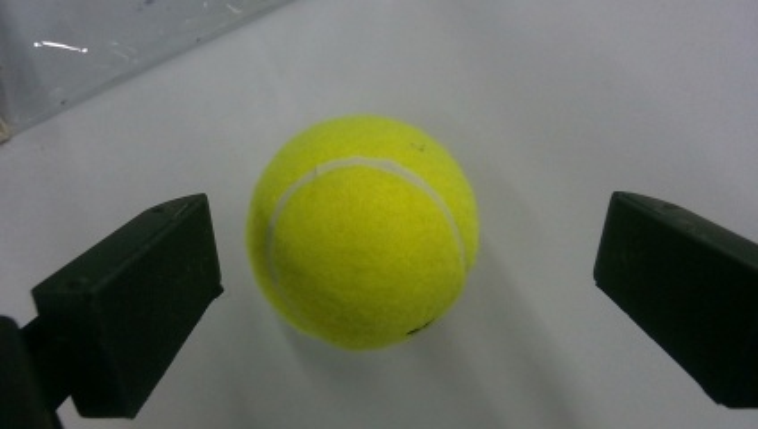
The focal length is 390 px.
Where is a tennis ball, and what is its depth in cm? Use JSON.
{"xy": [362, 227], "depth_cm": 8.7}
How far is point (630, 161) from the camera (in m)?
0.156
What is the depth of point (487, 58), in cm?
17.0
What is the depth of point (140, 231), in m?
0.072
